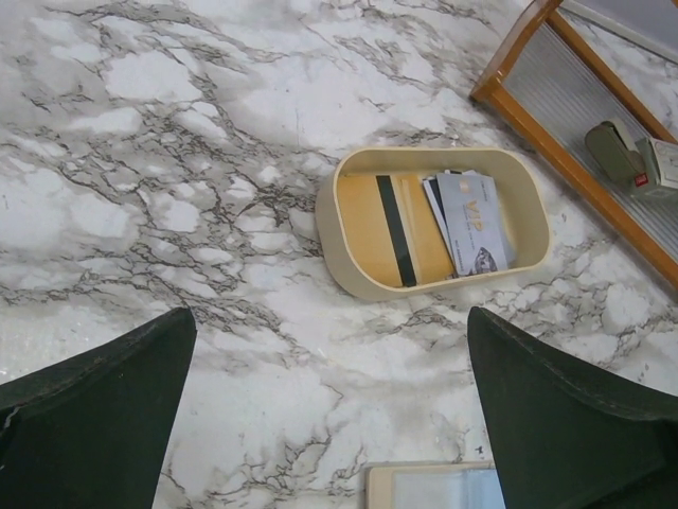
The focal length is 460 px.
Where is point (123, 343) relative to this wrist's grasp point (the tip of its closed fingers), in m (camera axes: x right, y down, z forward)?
(-0.049, 0.001, -0.038)

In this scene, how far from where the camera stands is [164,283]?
0.901 feet

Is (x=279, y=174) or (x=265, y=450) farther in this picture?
(x=279, y=174)

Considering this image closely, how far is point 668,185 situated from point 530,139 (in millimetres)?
160

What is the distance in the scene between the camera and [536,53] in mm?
482

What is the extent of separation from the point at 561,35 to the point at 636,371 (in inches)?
14.34

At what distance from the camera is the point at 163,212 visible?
286 millimetres

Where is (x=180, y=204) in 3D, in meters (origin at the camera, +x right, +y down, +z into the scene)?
(-0.100, -0.032, 0.292)

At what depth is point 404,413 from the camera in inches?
12.36

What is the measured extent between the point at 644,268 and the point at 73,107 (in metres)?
0.534

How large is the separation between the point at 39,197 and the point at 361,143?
221 mm

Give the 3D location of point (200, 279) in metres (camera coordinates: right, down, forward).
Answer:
(-0.085, 0.015, 0.284)

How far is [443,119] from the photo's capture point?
411 millimetres

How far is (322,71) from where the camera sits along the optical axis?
0.370 metres

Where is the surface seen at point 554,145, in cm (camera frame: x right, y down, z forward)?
(20.5, -10.3, 42.9)

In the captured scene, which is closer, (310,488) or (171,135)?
(310,488)

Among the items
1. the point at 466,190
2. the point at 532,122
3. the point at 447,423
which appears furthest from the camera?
the point at 532,122

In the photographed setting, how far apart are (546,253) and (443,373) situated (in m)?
0.125

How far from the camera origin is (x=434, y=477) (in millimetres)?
307

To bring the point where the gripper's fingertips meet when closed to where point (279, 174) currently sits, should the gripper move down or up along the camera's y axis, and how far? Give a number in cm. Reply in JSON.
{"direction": "up", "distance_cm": 7.7}

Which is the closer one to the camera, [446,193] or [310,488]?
[310,488]

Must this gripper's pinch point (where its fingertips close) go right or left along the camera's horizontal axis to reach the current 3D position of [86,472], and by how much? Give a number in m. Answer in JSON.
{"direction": "left", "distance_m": 0.045}

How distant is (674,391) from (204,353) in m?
0.452

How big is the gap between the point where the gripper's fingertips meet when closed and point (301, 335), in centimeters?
15.6

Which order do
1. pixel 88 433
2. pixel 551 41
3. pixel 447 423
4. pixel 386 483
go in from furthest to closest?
pixel 551 41, pixel 447 423, pixel 386 483, pixel 88 433

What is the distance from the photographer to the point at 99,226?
0.881ft

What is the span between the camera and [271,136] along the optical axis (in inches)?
13.12
